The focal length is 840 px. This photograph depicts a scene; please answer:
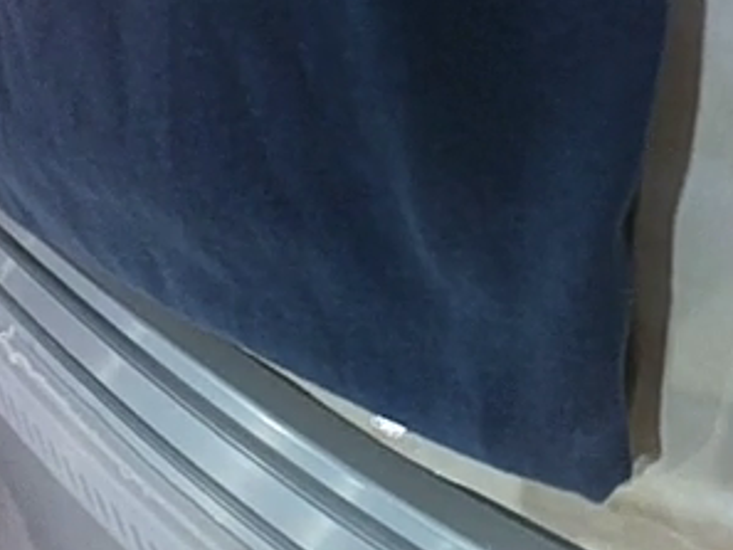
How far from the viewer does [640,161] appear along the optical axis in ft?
0.262

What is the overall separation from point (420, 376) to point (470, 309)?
0.053ft

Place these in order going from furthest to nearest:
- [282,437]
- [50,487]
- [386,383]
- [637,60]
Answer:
[50,487], [282,437], [386,383], [637,60]

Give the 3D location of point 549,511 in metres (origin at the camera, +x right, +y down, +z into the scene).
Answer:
(0.027, 0.037, 0.125)

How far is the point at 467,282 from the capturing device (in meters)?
0.099

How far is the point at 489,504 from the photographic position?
0.442 feet

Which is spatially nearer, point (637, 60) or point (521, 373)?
point (637, 60)

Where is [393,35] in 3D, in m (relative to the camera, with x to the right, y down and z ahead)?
(0.003, -0.026, 0.088)

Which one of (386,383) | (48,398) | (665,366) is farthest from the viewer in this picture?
(48,398)

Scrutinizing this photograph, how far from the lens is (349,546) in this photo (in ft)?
0.567

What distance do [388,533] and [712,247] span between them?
0.316 ft

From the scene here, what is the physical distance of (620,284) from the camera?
0.294 feet

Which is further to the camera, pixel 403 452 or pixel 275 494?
pixel 275 494

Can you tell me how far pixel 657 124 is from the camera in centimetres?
8.5

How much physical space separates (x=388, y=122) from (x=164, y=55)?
0.043m

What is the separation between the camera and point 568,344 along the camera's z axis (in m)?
0.095

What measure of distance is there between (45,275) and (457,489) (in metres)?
0.150

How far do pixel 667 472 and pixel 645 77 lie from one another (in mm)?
56

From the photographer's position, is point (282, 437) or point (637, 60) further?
point (282, 437)

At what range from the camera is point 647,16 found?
0.073 meters

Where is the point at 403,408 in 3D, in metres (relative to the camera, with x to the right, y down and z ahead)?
(0.005, 0.019, 0.119)

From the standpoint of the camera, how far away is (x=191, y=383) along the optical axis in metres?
0.192
